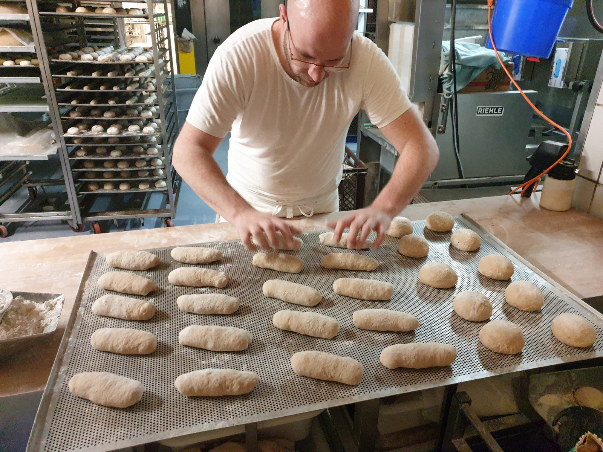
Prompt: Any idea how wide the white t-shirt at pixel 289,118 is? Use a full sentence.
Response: Measured across, the white t-shirt at pixel 289,118 comes to 1.8 ft.

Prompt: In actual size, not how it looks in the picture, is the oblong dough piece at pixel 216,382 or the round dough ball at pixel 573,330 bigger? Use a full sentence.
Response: Physically, out of the round dough ball at pixel 573,330 and the oblong dough piece at pixel 216,382, the larger is the oblong dough piece.

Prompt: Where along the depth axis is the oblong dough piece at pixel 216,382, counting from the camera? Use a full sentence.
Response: In camera coordinates, the oblong dough piece at pixel 216,382 has a depth of 3.0 ft.

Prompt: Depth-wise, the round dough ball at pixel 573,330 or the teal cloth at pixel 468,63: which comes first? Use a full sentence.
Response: Of the two, the round dough ball at pixel 573,330 and the teal cloth at pixel 468,63, the one nearest the camera is the round dough ball.

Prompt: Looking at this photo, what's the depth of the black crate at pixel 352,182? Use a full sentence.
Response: Along the camera's viewing axis, the black crate at pixel 352,182 is 6.4 ft out.

